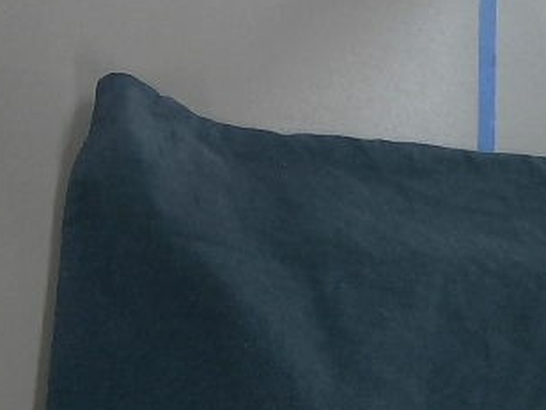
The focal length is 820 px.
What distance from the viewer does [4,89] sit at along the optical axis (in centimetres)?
35.4

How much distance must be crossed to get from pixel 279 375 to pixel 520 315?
0.13 meters

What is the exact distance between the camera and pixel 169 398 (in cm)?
33.1

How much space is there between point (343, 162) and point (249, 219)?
0.189 feet

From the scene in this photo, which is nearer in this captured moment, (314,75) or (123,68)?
(123,68)

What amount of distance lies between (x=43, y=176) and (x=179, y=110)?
0.07 metres

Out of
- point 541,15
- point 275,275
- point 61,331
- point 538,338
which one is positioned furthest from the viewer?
point 541,15

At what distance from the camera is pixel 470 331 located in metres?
0.39

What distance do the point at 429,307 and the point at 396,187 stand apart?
0.192 feet

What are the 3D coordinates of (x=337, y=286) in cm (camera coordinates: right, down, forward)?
(2.9, 3.6, 36.8)

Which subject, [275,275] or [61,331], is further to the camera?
[275,275]

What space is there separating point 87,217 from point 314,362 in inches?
4.42

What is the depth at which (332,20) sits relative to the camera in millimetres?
413

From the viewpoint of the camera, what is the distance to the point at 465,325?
384mm

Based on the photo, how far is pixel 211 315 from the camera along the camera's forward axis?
0.34 meters

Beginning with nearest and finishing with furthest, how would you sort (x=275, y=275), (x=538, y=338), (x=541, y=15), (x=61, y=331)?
(x=61, y=331)
(x=275, y=275)
(x=538, y=338)
(x=541, y=15)

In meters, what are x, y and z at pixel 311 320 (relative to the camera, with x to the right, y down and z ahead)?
(0.016, 0.049, 0.358)

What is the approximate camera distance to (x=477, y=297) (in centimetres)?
39.0

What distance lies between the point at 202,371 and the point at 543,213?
19.5 centimetres

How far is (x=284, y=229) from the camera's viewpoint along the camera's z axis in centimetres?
37.0

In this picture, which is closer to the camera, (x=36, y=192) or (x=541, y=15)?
(x=36, y=192)

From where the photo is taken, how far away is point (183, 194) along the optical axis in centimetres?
34.8

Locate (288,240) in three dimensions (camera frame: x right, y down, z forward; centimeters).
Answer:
(0.7, 1.6, 36.8)
